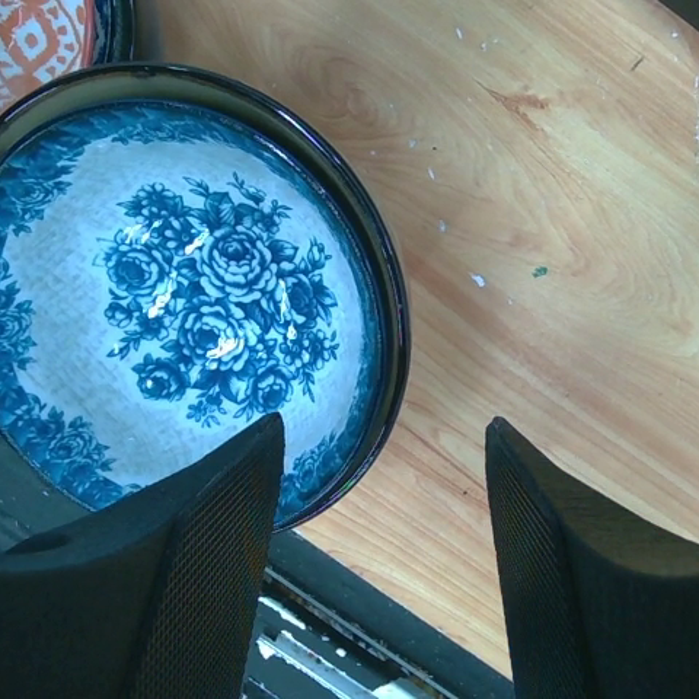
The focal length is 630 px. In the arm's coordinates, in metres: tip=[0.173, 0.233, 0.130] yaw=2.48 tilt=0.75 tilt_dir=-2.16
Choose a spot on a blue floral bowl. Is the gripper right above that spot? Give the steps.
Blue floral bowl: at (171, 273)
Where the gripper would land: (387, 416)
Gap right in the picture ≈ -0.070 m
Gap up in the picture ≈ 0.036 m
Picture right, in the arm's axes = (cos(yaw), sin(yaw)) = (cos(2.48), sin(2.48)) = (-0.789, 0.614)
Picture up, in the arm's axes = (-sin(yaw), cos(yaw)) = (-0.614, -0.789)
Move = gap right × picture right + gap up × picture up = -0.070 × (-0.789, 0.614) + 0.036 × (-0.614, -0.789) = (0.033, -0.071) m
Target = tip + move = (0.173, 0.233) + (0.033, -0.071) = (0.206, 0.162) m
Length of the move = √(0.033² + (-0.071)²) = 0.078 m
Lined up (within 0.02 m)? 0.078 ≥ 0.02, so no
